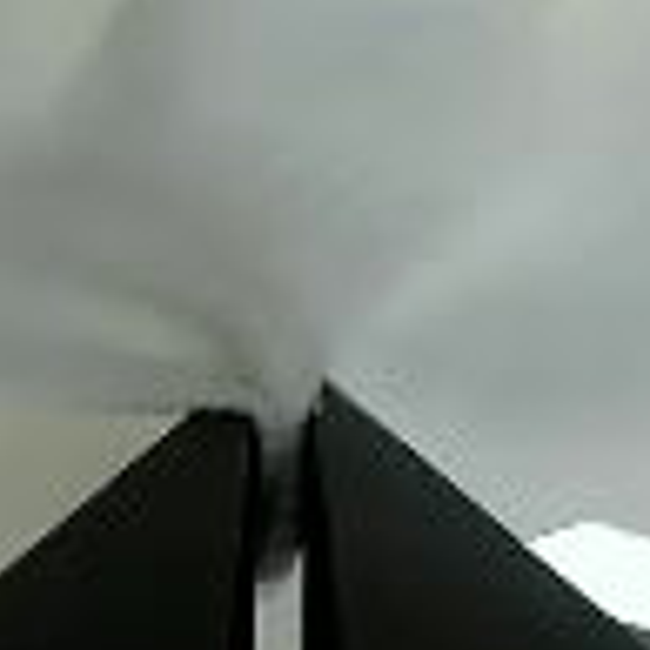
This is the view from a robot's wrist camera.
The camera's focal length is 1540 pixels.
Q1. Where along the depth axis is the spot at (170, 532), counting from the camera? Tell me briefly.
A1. Depth: 0.151 m.

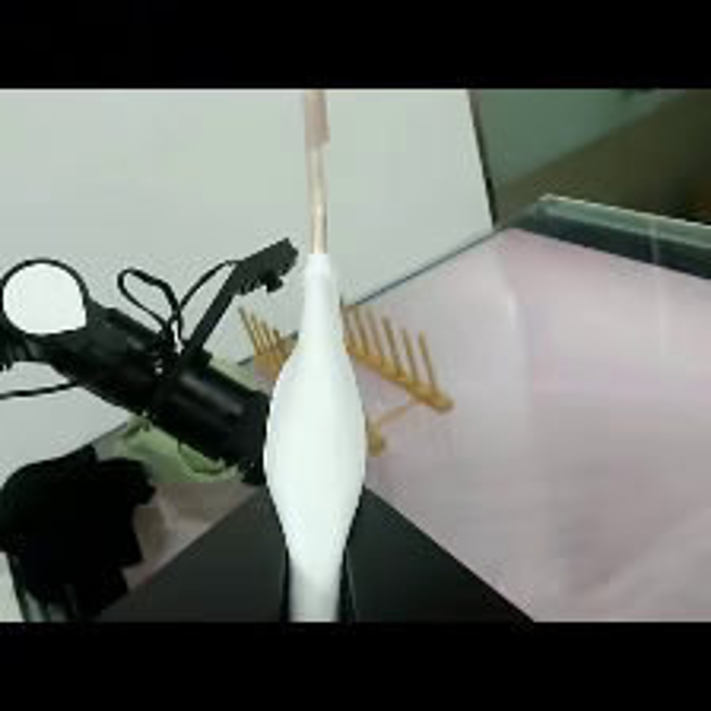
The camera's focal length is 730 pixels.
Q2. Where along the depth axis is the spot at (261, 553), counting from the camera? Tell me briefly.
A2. Depth: 0.141 m.

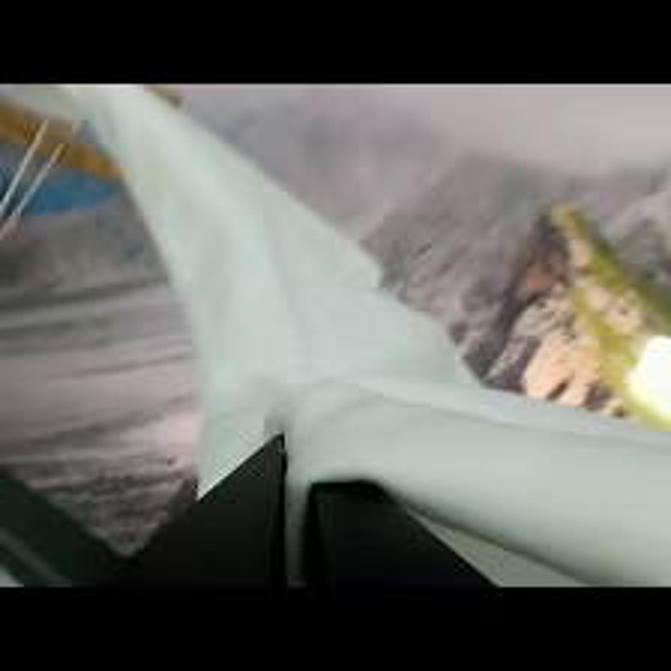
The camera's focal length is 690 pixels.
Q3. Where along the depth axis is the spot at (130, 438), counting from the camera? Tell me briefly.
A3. Depth: 0.602 m.

